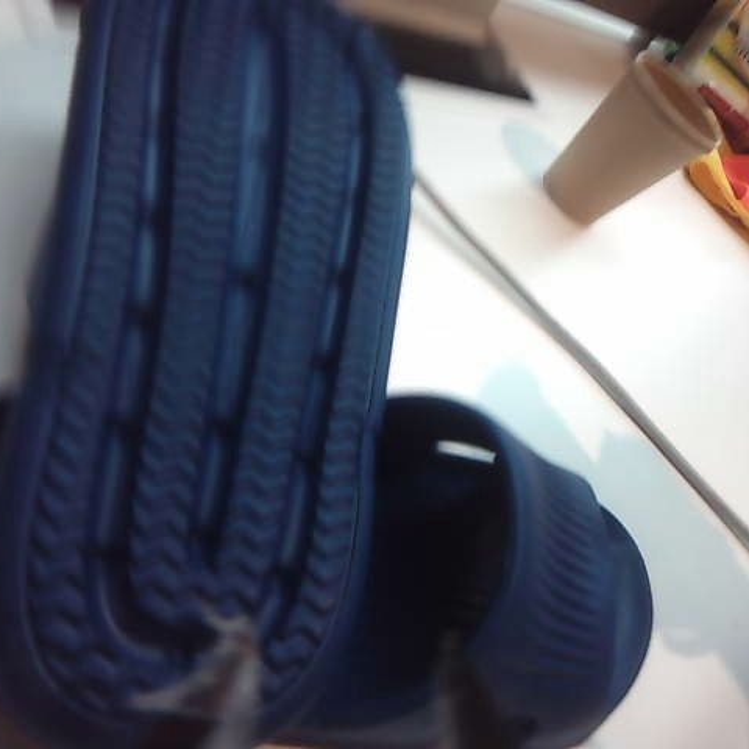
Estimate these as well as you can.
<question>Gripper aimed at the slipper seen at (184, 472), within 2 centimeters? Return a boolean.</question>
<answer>false</answer>
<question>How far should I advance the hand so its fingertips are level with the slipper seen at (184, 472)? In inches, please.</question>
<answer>3.0</answer>
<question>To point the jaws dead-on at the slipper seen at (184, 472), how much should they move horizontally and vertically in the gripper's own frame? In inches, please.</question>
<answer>1.9 to the left, 1.0 down</answer>
